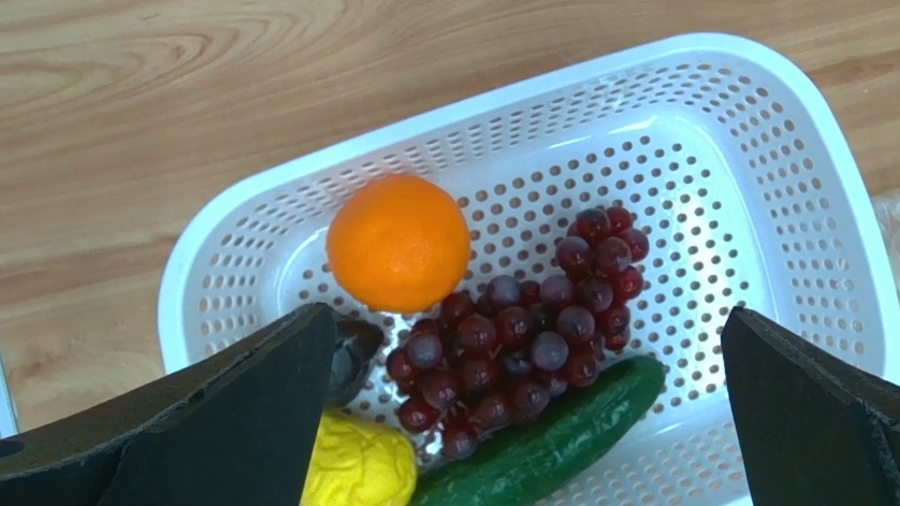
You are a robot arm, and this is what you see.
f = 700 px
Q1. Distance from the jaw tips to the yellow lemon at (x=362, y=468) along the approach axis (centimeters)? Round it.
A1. 6

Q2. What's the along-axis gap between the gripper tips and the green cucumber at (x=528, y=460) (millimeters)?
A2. 70

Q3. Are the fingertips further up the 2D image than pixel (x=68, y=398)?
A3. yes

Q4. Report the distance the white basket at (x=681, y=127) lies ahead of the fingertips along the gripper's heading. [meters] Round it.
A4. 0.25

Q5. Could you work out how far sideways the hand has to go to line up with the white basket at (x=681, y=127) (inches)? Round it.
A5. right 4

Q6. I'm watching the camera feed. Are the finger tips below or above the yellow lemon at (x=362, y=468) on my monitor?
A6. above

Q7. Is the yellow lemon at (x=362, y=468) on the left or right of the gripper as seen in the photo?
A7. left

